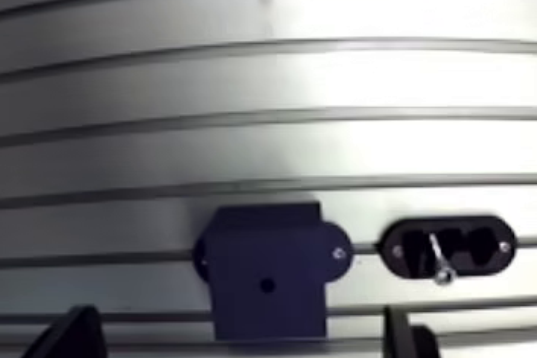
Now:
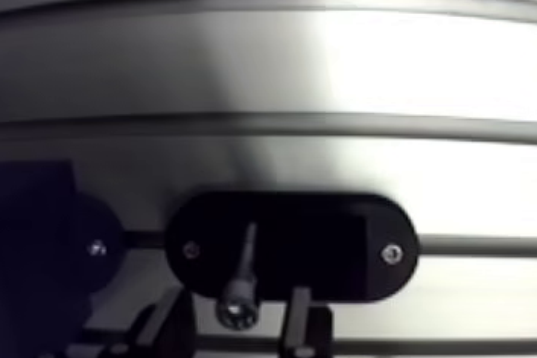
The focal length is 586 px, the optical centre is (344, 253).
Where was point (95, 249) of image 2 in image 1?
[337, 253]
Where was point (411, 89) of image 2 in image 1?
[509, 159]
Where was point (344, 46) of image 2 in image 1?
[476, 138]
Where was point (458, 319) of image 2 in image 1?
[535, 283]
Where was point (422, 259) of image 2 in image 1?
[517, 250]
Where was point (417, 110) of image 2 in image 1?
[512, 170]
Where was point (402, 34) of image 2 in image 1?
[504, 130]
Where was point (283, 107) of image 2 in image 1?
[445, 171]
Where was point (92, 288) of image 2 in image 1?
[332, 278]
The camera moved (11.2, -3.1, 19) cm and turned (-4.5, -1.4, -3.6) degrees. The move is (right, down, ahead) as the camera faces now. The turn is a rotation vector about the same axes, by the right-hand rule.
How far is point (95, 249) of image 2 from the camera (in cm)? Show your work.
Same point in image 1: (337, 253)
Lens distortion: too large to triangulate
Depth ≈ 23.3 cm
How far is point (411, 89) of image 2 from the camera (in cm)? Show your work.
Same point in image 1: (509, 159)
Lens distortion: too large to triangulate
Depth ≈ 21.9 cm
